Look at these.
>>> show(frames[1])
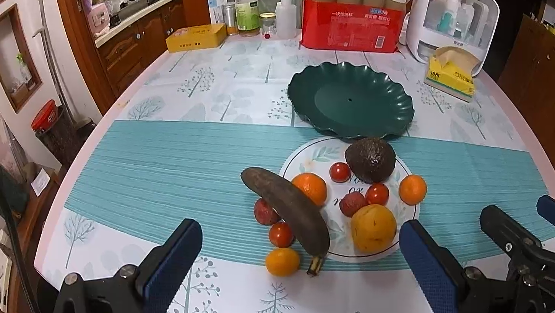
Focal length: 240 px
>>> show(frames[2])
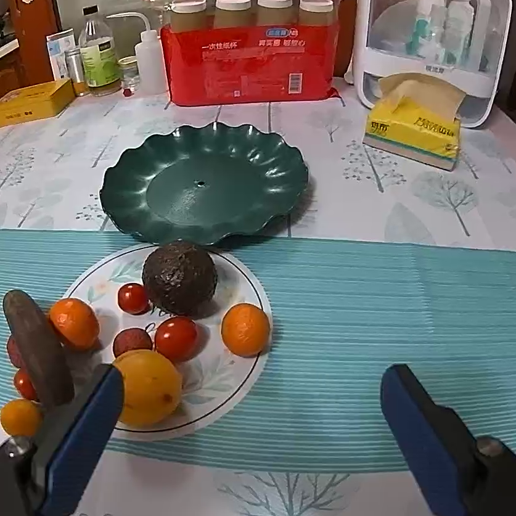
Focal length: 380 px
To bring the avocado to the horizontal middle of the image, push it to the right.
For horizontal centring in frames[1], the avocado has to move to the left.
